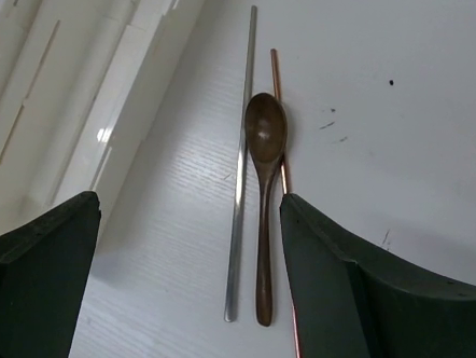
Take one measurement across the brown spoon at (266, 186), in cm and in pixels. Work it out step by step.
Actual span ~ 16.1 cm
Edge pixels: (266, 93), (266, 326)
Span in the image = 326 - 93 = 233 px
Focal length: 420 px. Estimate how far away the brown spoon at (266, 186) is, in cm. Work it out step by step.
Depth = focal length * actual span / span in the image = 420 * 16.1 / 233 = 29.0 cm
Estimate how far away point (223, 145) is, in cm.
31.9
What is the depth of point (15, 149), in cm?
33.2
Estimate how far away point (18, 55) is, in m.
0.305
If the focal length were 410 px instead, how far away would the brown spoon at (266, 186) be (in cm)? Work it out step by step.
Depth = focal length * actual span / span in the image = 410 * 16.1 / 233 = 28.3 cm
